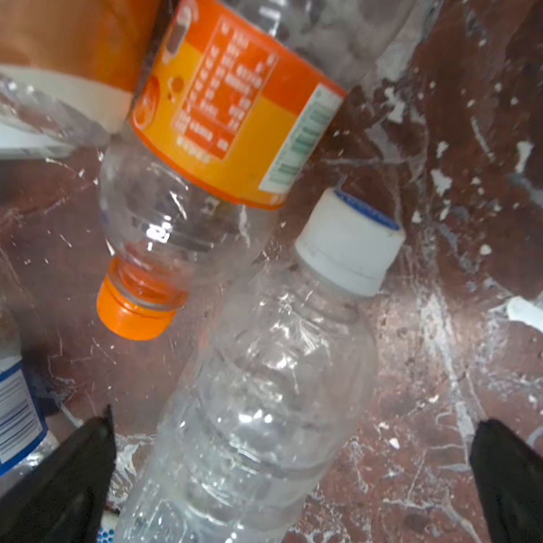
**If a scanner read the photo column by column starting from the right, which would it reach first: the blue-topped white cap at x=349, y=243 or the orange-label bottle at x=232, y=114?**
The blue-topped white cap

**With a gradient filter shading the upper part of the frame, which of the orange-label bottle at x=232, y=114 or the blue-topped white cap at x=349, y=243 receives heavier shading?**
The orange-label bottle

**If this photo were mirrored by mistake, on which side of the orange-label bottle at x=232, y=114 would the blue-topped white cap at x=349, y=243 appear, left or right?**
Left

